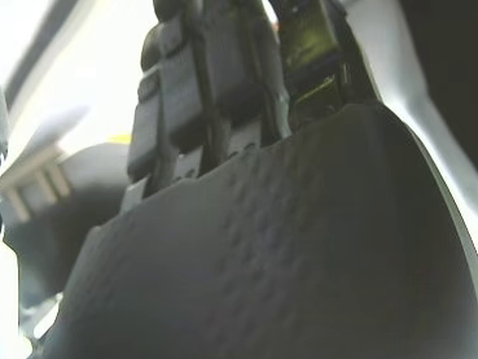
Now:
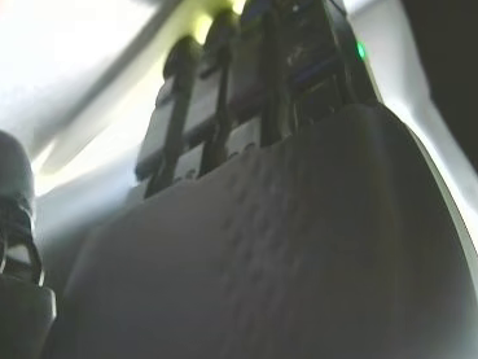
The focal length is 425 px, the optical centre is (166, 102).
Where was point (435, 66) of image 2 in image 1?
[432, 58]
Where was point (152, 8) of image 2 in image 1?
out of view
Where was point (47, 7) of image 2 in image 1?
out of view
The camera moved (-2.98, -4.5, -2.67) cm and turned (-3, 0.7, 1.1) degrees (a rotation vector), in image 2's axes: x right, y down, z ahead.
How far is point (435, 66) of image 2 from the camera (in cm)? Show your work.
Match in image 1: (432, 58)
Lens distortion: small
Without the rotation = (432, 58) rotated by (3, -0.7, -1.1) degrees = (426, 31)
Disparity in y = 31 − 66 = -35 px
Pixels from centre = 31 − 102 = -71 px
Depth = (focal length × move down − pixels from centre × move ahead) / disparity = (425 × (-4.5) − (-71) × (-2.67)) / (-35) = (-1912.5 − 189.57) / (-35) = -2102.07 / (-35) = 60.1 cm
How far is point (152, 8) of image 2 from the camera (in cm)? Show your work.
Match in image 1: out of view, so can't triangulate
Estimated depth ≈ 20.3 cm
